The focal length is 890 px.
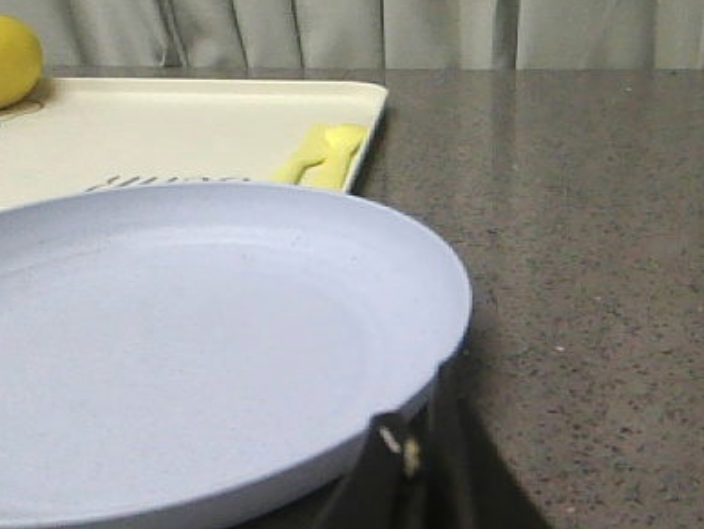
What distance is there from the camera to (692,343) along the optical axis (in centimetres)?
32.3

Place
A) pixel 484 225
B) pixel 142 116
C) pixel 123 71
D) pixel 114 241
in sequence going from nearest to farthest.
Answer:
pixel 114 241 → pixel 484 225 → pixel 142 116 → pixel 123 71

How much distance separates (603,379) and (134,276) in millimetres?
198

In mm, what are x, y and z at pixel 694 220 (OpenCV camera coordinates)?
(168, -22, 430)

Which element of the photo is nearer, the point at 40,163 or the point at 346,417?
the point at 346,417

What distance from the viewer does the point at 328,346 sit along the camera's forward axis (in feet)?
1.069

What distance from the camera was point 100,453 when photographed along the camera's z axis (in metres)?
0.278

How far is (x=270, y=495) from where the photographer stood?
22.5 cm

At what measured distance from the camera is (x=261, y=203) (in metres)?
0.398

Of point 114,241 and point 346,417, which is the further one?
point 114,241

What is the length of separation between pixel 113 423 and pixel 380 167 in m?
0.266

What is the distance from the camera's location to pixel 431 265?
332mm

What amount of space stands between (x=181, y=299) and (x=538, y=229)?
17.1cm

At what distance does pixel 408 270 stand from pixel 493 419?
7.7cm

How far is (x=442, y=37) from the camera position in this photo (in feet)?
2.452

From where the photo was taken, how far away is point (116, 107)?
643 mm

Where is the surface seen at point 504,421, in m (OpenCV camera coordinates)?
(0.049, 0.050, 0.285)

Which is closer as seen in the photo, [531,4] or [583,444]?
[583,444]

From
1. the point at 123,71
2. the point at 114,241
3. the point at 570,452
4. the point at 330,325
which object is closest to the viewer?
the point at 570,452

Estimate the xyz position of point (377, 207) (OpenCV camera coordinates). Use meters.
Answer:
(0.011, -0.024, 0.372)

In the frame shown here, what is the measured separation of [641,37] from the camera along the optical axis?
2.336 ft

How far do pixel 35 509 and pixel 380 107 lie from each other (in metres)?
0.381
